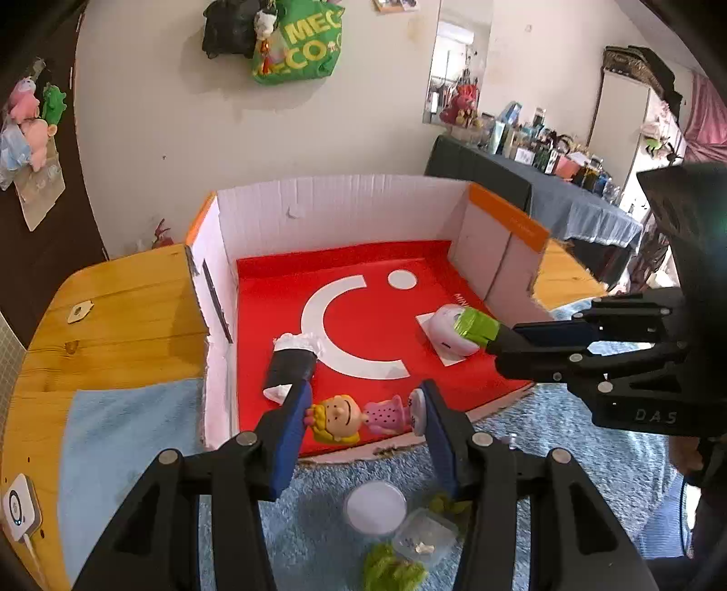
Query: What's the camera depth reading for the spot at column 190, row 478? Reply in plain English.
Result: The spot at column 190, row 478 is at a depth of 5.7 cm.
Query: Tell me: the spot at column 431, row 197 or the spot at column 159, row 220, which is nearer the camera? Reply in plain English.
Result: For the spot at column 431, row 197 versus the spot at column 159, row 220, closer to the camera is the spot at column 431, row 197.
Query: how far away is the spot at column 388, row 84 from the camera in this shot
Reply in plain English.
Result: In this image, the depth of the spot at column 388, row 84 is roughly 90.0 cm.
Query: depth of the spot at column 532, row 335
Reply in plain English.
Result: Along the camera's viewing axis, the spot at column 532, row 335 is 14.7 cm out.
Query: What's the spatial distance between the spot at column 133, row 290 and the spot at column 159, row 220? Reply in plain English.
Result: Measured point to point, the spot at column 133, row 290 and the spot at column 159, row 220 are 116.0 cm apart.
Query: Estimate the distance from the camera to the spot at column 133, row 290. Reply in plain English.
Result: By my estimate, the spot at column 133, row 290 is 26.9 cm from the camera.
